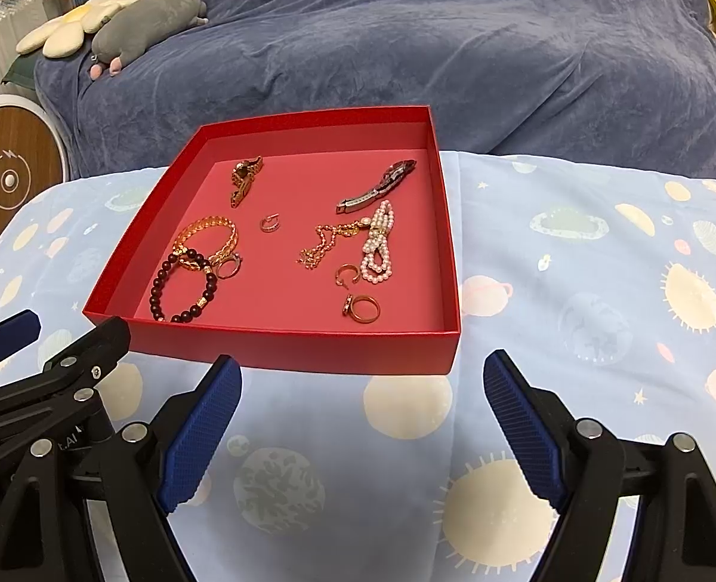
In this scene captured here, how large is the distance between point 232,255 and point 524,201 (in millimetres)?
245

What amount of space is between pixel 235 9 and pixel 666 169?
1367 mm

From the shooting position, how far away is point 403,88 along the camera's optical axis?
0.67m

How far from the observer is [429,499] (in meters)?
0.17

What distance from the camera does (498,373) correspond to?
0.329 ft

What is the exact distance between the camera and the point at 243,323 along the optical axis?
0.24 meters

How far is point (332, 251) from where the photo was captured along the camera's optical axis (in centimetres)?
27.6

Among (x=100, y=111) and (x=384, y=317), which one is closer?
(x=384, y=317)

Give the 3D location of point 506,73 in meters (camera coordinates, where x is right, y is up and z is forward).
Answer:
(0.305, 0.437, 0.609)

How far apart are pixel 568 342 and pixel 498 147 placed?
2.058ft

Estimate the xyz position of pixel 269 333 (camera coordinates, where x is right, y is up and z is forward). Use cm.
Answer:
(-4.4, -2.2, 18.2)

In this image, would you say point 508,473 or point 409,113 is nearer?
point 508,473

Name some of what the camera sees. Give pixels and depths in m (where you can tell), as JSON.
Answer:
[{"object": "shallow red box", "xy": [300, 354], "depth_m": 0.198}, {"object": "gold bangle", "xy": [207, 238]}, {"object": "pearl bracelet", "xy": [380, 250]}, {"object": "dark bead bracelet", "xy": [184, 289]}]

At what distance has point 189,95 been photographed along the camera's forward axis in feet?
2.44

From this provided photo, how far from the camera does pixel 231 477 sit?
18.2cm

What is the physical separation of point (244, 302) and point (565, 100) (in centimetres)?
75.3

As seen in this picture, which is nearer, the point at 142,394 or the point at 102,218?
the point at 142,394

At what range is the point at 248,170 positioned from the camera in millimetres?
336
